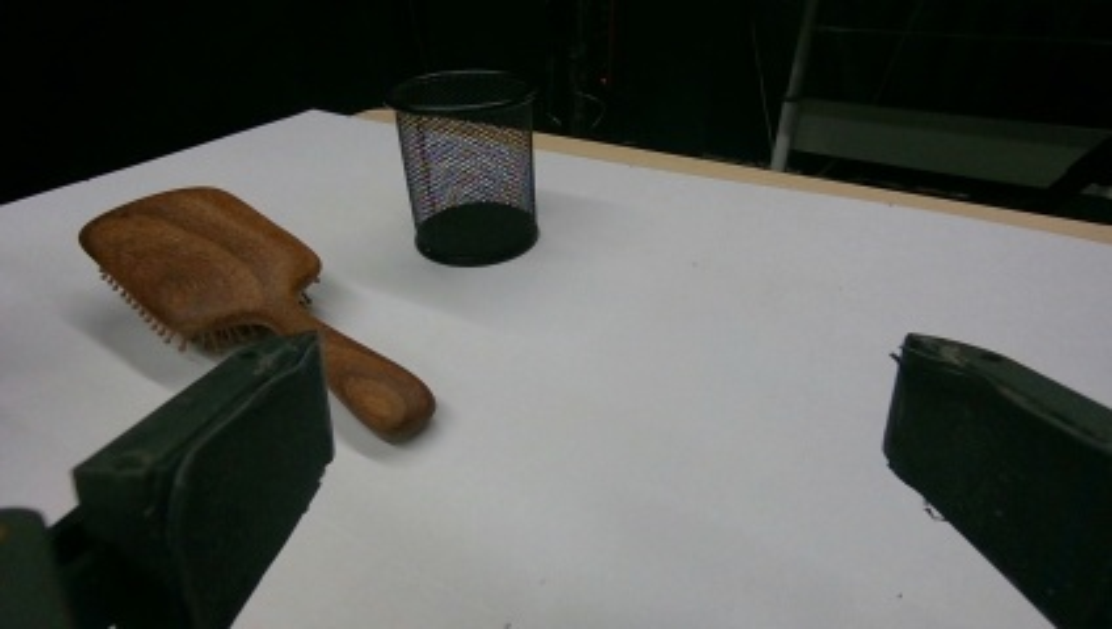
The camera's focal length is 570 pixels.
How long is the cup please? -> Looks like 0.126 metres.
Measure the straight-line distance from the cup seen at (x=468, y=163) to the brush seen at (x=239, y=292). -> Estimated: 0.135 metres.
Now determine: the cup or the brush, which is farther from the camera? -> The more distant is the cup.
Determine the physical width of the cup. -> Just about 0.076 metres.
